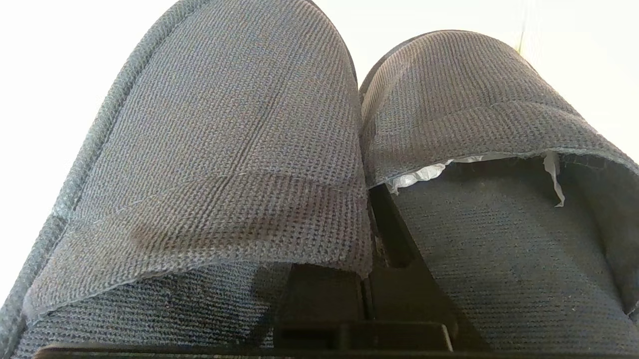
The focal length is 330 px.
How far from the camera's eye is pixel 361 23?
388 millimetres

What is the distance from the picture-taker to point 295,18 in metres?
0.15

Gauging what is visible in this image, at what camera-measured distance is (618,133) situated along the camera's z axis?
43.5cm

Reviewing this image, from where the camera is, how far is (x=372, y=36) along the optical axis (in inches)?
15.42
